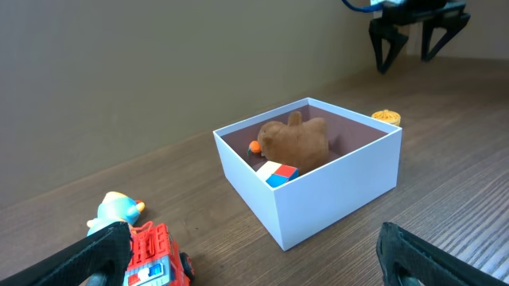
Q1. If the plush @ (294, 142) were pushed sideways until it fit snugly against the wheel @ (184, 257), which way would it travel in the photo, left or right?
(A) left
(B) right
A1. A

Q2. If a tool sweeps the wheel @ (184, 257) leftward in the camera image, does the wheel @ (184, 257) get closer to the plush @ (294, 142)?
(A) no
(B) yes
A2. A

